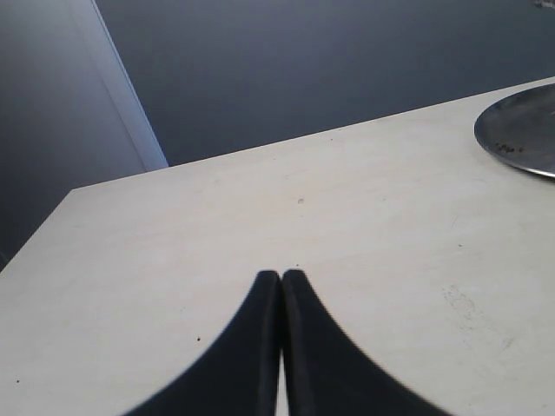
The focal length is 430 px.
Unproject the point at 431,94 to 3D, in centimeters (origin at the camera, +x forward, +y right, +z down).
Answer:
(103.7, 37.4, -27.7)

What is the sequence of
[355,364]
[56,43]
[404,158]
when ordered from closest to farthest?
[355,364] < [404,158] < [56,43]

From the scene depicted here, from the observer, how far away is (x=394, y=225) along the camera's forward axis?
0.445m

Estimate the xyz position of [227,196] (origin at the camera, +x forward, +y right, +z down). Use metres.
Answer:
(0.588, -0.068, -0.016)

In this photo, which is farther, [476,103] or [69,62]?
[69,62]

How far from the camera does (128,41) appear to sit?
0.922 meters

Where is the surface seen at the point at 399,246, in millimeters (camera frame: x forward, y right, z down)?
(417, 118, 37)

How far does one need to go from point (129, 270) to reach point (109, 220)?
148 mm

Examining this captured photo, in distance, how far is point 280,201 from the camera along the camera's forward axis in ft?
1.782

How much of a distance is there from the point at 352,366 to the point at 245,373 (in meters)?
0.018

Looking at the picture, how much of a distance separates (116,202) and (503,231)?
0.524 meters

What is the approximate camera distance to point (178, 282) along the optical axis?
45.5cm

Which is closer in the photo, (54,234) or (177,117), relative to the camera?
(54,234)

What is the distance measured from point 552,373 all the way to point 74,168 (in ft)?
3.535

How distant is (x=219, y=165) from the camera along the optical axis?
2.248ft

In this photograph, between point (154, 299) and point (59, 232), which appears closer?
point (154, 299)

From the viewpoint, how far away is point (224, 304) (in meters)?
0.410

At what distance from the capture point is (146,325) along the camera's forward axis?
0.412m

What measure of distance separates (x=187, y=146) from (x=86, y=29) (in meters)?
0.335

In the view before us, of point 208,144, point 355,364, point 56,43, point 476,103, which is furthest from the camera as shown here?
point 208,144

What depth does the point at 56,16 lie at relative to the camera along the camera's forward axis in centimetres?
88.7

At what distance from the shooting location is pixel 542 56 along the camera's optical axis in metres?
0.986

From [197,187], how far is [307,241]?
9.57 inches
